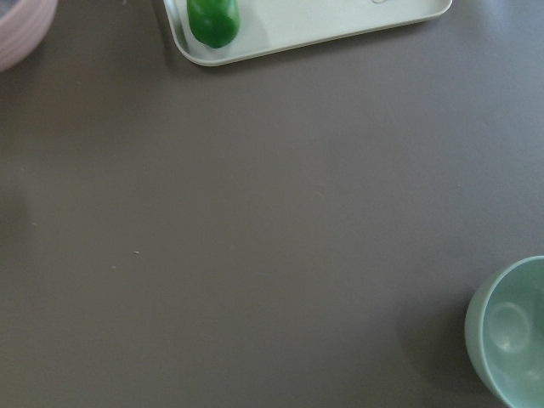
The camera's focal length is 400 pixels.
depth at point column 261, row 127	38.4 centimetres
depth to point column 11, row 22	29.2 centimetres
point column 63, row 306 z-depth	33.1 centimetres
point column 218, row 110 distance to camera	38.2 centimetres
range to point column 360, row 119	39.9 centimetres
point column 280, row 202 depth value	37.2 centimetres
